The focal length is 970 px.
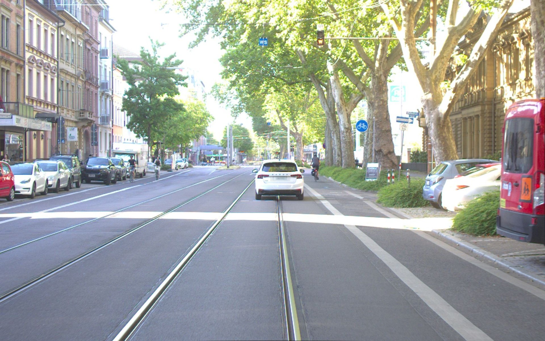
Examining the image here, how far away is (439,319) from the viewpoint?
9.57 metres

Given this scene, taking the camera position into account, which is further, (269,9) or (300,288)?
(269,9)

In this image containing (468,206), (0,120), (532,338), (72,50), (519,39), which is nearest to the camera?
(532,338)

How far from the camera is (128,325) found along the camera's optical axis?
8880 millimetres

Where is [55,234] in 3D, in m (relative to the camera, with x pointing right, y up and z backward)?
(-4.17, -1.30, -18.87)

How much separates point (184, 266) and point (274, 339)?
18.3 feet

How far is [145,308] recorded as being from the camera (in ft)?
32.2

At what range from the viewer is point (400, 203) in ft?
102

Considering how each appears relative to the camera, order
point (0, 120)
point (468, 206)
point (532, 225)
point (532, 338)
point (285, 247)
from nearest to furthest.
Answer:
point (532, 338) → point (532, 225) → point (285, 247) → point (468, 206) → point (0, 120)

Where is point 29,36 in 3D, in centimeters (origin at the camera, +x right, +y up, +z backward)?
(-1616, 871, -6526)

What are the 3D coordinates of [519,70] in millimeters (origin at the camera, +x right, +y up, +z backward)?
(16472, 6314, -64360)

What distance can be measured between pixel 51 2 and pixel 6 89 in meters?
15.5

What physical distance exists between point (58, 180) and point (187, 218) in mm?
21777

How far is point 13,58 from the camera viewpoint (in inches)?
2357

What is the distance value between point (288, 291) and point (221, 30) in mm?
42671

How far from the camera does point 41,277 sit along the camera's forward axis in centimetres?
1234

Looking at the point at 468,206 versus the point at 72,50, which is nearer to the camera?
the point at 468,206

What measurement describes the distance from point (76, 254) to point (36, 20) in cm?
5472

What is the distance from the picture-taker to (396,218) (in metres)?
25.4

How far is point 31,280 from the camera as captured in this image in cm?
1211

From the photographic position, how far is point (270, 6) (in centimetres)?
5033

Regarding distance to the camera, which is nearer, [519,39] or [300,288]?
[300,288]

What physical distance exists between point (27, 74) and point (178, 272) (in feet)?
180
